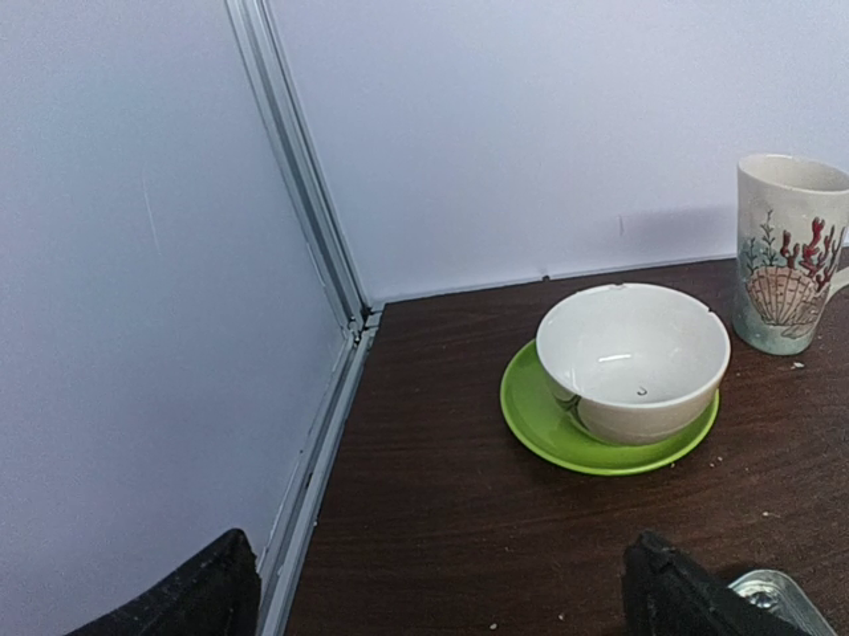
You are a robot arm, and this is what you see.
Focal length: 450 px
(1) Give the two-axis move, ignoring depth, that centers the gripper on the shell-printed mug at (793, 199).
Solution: right: 22.4 centimetres / up: 7.6 centimetres
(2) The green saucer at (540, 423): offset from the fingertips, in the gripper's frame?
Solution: right: 6.6 centimetres / down: 8.6 centimetres / forward: 17.1 centimetres
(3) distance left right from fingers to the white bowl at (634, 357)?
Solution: right: 13.5 centimetres
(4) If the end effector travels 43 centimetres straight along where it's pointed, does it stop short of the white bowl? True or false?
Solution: false
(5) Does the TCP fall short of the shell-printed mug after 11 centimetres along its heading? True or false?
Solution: true
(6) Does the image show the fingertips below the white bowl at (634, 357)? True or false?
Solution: true
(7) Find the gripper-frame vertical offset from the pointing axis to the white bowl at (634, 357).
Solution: down: 4.9 centimetres
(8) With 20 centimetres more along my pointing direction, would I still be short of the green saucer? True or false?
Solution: false
